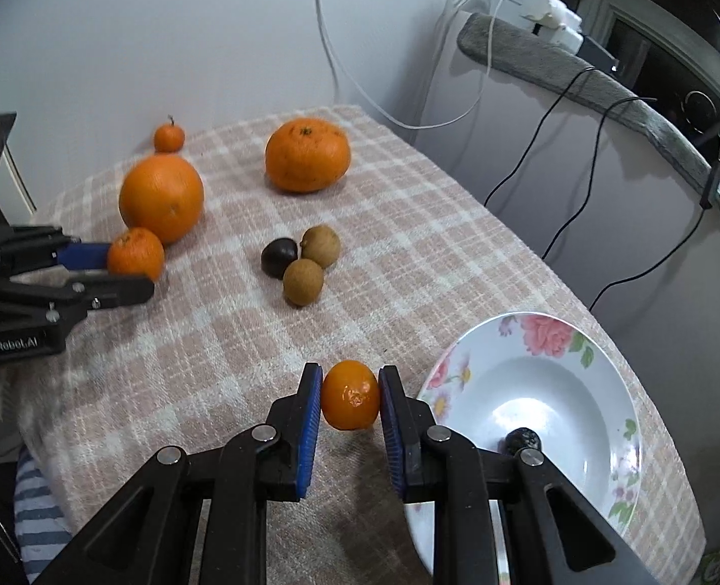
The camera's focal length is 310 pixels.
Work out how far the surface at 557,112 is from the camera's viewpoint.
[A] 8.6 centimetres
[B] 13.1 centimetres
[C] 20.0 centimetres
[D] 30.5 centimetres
D
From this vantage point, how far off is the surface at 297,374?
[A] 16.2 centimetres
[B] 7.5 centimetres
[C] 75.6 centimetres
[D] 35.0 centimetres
A
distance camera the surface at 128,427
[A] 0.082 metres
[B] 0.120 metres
B
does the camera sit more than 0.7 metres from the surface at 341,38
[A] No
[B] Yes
A
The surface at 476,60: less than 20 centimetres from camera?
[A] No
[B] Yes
A
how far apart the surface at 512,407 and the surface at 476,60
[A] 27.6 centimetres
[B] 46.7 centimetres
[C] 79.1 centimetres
B
